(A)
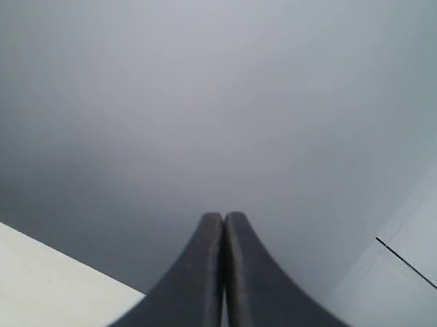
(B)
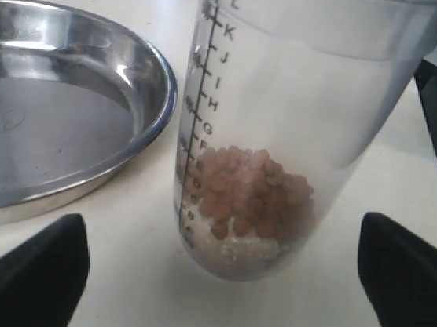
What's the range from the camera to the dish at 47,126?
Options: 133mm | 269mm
269mm
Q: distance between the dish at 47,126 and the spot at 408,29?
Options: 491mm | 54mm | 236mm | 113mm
236mm
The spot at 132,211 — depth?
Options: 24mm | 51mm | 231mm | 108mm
231mm
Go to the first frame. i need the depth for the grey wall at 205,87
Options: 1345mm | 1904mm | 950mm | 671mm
950mm
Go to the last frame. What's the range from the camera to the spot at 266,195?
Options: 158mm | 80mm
158mm
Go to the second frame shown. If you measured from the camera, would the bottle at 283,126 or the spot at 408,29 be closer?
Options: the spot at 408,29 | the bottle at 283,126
the spot at 408,29
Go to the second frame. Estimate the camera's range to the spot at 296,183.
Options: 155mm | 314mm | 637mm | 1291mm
155mm
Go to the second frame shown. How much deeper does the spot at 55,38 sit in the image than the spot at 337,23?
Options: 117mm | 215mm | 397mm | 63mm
215mm
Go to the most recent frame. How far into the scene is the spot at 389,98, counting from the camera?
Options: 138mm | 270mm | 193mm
138mm
